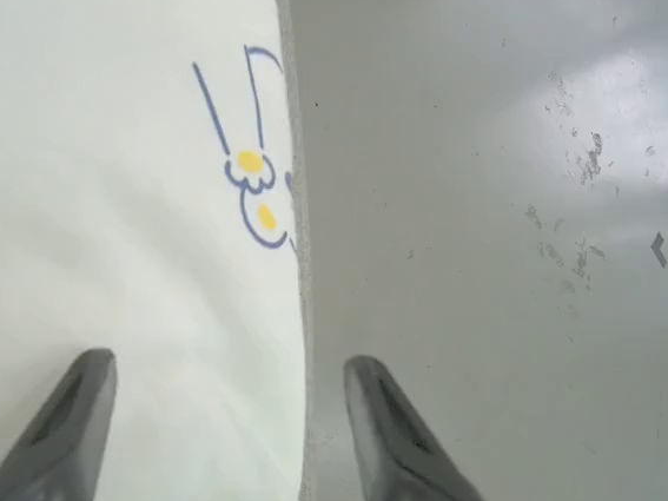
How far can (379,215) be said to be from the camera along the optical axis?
2.520 ft

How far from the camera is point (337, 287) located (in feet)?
2.329

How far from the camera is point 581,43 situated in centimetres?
114.0

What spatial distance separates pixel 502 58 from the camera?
0.974m

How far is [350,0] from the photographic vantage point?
2.668 ft

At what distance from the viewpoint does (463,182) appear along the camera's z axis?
2.840 feet

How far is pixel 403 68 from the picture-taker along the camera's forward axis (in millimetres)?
843

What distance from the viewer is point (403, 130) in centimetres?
81.7

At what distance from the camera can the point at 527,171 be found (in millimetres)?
980
